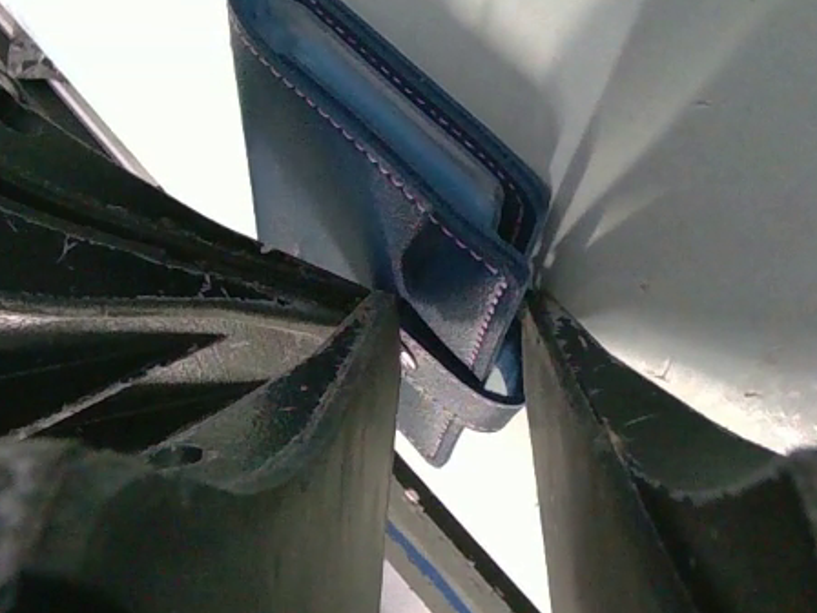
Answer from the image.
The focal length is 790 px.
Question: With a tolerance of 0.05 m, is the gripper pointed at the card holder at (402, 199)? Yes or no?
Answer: yes

